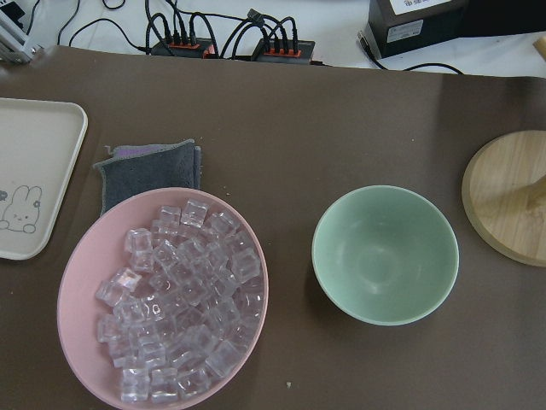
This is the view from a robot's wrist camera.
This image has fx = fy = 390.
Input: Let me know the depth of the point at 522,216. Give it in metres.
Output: Maybe 0.41 metres.
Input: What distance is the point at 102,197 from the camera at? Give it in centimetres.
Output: I'd say 49 centimetres.
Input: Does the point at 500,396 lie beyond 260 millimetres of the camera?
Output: Yes.
